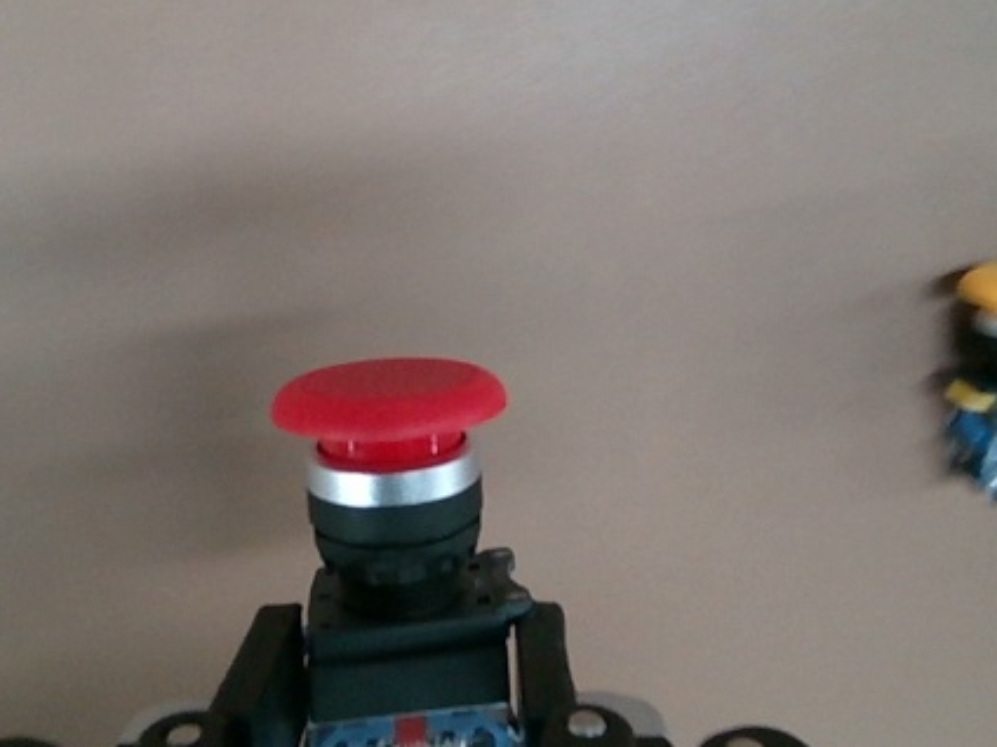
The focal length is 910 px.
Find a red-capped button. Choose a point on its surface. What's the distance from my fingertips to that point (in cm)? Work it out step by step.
Where the fingertips would meet: at (406, 651), depth ≈ 16.4 cm
Red-capped button: at (396, 412), depth ≈ 14.4 cm
Forward = object depth - fingertip depth = 14.4 - 16.4 = -2.0 cm
Right of the fingertips ≈ 0.0 cm
Down from the fingertips ≈ -4.5 cm
Straight-line distance = √(forward² + right² + down²) = √((-2.0)² + 0.0² + (-4.5)²) = 4.9 cm
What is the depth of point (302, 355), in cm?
31.1
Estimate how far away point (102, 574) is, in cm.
32.5
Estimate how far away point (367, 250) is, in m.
0.304
